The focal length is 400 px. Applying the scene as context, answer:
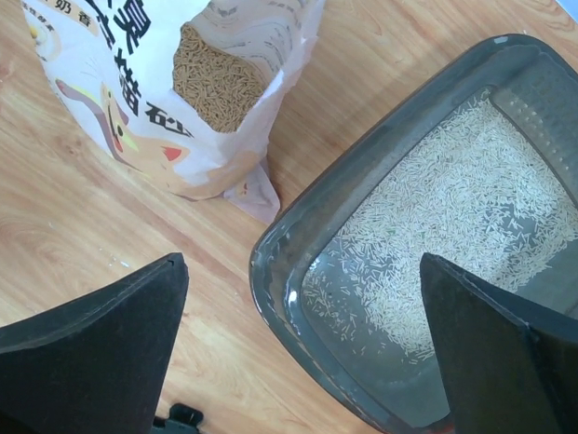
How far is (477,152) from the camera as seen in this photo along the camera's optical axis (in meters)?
0.408

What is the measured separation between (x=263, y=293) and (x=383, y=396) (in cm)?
17.9

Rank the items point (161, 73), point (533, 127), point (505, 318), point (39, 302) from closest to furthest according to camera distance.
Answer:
point (505, 318) < point (161, 73) < point (533, 127) < point (39, 302)

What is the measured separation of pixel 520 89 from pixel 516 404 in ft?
1.084

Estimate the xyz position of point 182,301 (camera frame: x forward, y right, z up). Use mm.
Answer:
(150, -39, -31)

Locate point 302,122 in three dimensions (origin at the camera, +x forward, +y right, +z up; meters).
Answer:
(0.401, 0.013, 0.095)

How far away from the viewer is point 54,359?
7.4 cm

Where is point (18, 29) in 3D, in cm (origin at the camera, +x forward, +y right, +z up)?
(37.6, -25.1, 17.4)

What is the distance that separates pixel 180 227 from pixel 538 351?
369mm

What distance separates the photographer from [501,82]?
12.90 inches

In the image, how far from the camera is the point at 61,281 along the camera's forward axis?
0.406 metres

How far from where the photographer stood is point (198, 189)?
30.5 centimetres

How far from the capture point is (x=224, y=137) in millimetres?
205

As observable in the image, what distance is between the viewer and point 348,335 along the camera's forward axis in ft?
1.391

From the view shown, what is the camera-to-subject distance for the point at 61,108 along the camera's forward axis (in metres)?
0.387

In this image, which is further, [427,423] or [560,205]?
[560,205]

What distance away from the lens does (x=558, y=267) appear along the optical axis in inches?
16.06

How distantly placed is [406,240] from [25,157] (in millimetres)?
386

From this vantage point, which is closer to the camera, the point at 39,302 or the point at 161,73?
the point at 161,73

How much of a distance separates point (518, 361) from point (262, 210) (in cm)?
33.4

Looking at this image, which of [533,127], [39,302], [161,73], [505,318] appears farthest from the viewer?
[39,302]

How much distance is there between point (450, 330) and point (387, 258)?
30.4 centimetres

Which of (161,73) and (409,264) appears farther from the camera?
(409,264)
